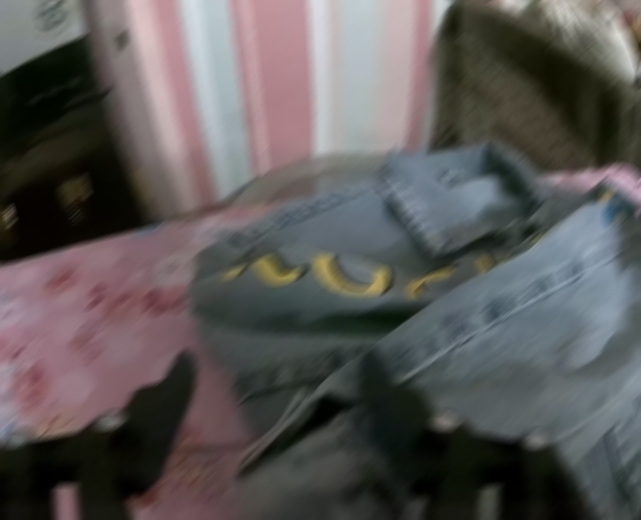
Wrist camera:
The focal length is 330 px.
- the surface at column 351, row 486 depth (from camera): 8.3 centimetres
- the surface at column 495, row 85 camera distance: 55.1 centimetres
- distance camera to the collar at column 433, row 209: 23.5 centimetres
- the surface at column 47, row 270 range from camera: 21.6 centimetres
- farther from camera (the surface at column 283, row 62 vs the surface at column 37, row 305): The surface at column 283, row 62
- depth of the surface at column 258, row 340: 15.4 centimetres
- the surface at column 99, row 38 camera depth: 23.5 centimetres
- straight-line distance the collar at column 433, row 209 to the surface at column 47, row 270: 31.7 centimetres
